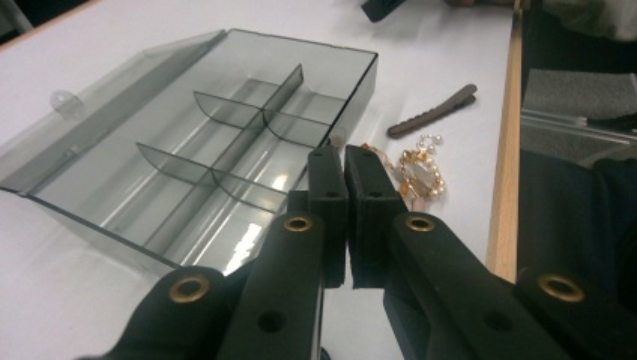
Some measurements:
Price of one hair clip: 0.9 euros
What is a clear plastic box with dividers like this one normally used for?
It is used to store and sort small items in separate compartments.
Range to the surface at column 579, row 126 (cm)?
~128.1 cm
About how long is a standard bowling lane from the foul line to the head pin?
A standard bowling lane is about 18 metres, or 60 feet, from the foul line to the head pin.
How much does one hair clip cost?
0.9 euros
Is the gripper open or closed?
Closed, or nearly so
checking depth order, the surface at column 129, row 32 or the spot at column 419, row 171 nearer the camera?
the spot at column 419, row 171
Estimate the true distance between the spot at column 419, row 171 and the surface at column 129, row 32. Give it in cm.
~36.6 cm
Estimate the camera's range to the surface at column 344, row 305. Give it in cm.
~16.0 cm
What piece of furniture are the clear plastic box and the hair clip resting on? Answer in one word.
Table
